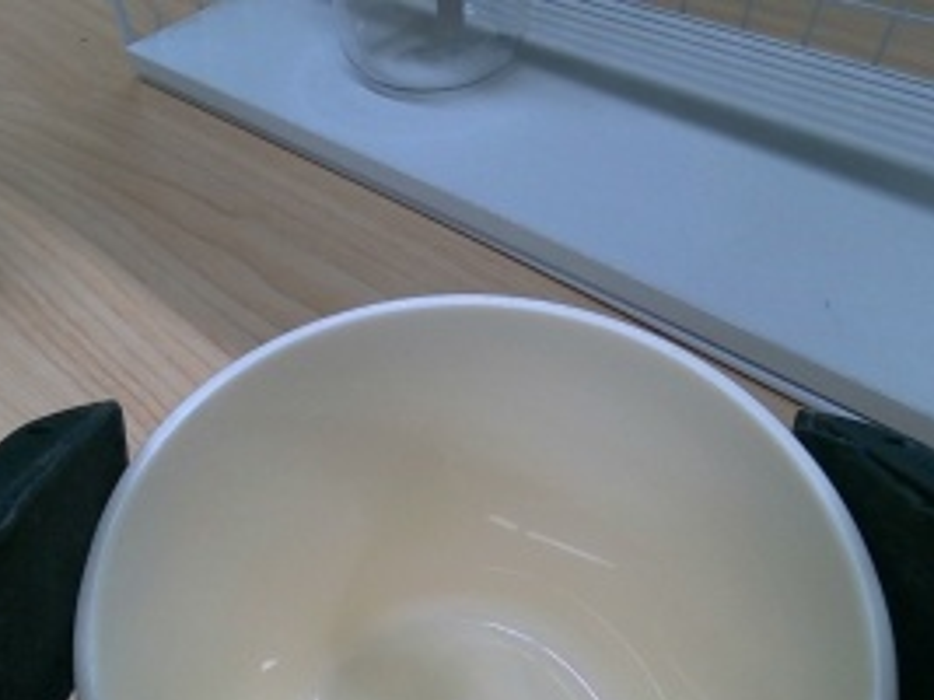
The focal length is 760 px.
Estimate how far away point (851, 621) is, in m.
0.075
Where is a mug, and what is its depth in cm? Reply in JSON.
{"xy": [470, 579], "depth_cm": 11.8}
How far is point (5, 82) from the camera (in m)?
0.351
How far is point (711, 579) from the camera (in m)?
0.091
